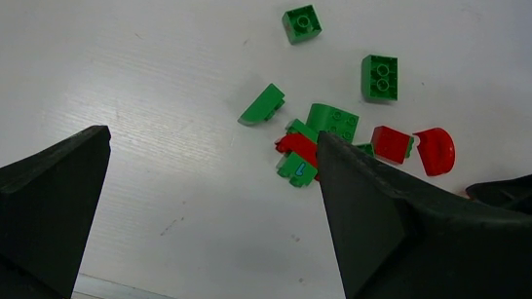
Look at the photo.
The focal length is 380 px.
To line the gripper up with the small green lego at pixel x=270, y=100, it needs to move 5 cm right.
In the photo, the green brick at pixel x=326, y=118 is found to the right of the gripper.
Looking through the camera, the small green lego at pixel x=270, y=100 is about 38 cm away.
